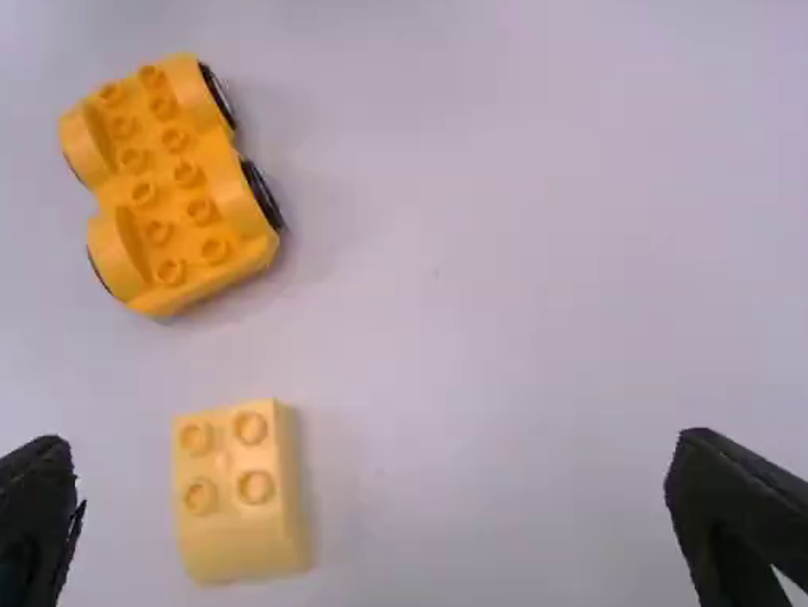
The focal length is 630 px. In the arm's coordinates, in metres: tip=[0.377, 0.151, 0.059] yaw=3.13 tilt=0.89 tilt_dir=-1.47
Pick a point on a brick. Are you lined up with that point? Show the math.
Brick: pixel (240, 491)
Where the gripper would land, going straight down: (421, 495)
Gap right in the picture ≈ -0.048 m
Gap up in the picture ≈ 0.001 m
Picture right, in the arm's axes = (cos(yaw), sin(yaw)) = (cos(3.13), sin(3.13)) = (-1.000, 0.012)
Picture up, in the arm's axes = (-sin(yaw), cos(yaw)) = (-0.012, -1.000)
Move = gap right * picture right + gap up * picture up = -0.048 * (-1.000, 0.012) + 0.001 * (-0.012, -1.000) = (0.048, -0.002) m
Target = tip + move = (0.377, 0.151) + (0.048, -0.002) = (0.425, 0.149) m
Length of the move = sqrt(0.048^2 + (-0.002)^2) = 0.048 m
Lined up (within 0.02 m)? 0.048 >= 0.02, so no
